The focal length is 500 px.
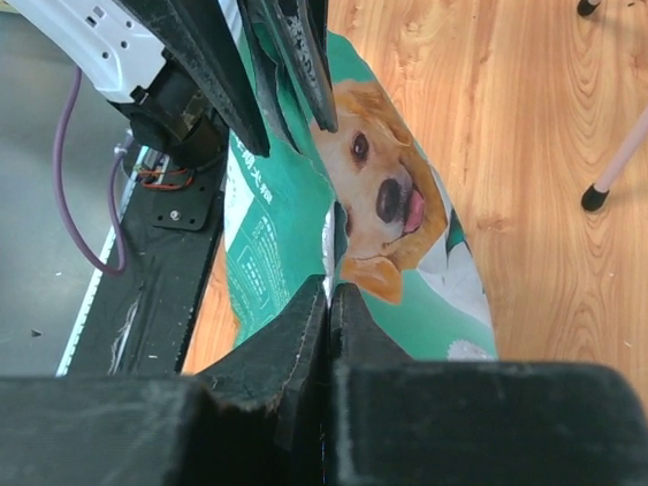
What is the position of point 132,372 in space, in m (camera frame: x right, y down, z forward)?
(-0.191, 0.130, 0.511)

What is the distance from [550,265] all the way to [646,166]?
0.146 meters

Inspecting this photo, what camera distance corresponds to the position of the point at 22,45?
735mm

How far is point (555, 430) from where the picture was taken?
0.031 meters

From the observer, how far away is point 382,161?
228 millimetres

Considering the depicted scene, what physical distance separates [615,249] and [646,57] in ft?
0.773

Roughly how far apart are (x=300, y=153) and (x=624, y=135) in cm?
45.1

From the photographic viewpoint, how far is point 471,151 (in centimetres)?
52.1

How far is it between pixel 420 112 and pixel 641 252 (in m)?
0.268

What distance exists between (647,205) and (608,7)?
0.258 meters

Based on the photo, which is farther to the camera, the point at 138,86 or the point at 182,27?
the point at 138,86

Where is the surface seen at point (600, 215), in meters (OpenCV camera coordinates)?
(0.271, -0.027, 0.466)

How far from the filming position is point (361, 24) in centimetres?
61.8

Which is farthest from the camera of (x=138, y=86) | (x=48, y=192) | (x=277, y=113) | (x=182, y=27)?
(x=48, y=192)

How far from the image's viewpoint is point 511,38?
1.847 feet

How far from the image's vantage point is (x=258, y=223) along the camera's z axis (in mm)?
225

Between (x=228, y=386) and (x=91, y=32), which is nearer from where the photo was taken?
(x=228, y=386)

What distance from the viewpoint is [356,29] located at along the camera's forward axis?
2.024 ft

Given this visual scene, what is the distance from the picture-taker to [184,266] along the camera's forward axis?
0.542m

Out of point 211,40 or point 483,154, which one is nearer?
point 211,40

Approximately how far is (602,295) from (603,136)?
0.566 feet

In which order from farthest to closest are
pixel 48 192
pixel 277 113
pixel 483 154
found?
pixel 48 192 → pixel 483 154 → pixel 277 113

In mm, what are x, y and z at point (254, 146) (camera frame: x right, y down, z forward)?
(-22, -31, 160)
